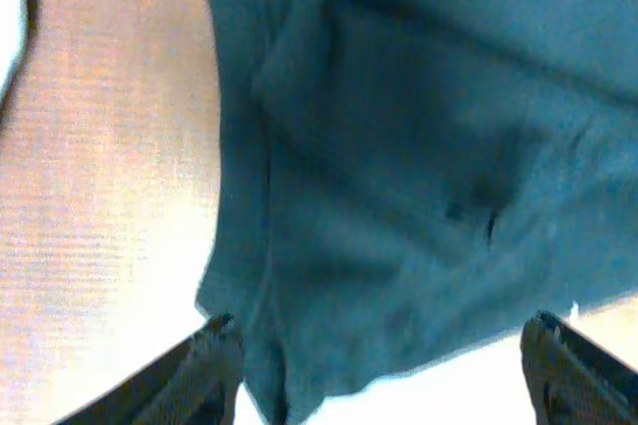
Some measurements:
**Question:** Relative to my fingertips, how far to the side is the fabric at (519, 110)?
**Answer:** 0.056 m to the right, roughly.

**Question:** Which one, up or down in the camera frame, makes the tool point straight at the fabric at (519, 110)?
**Answer:** Head up to aim at the fabric at (519, 110).

**Question:** In the direction the gripper is pointing, how far off is the fabric at (519, 110)?
**Answer:** I'd say 0.106 m.

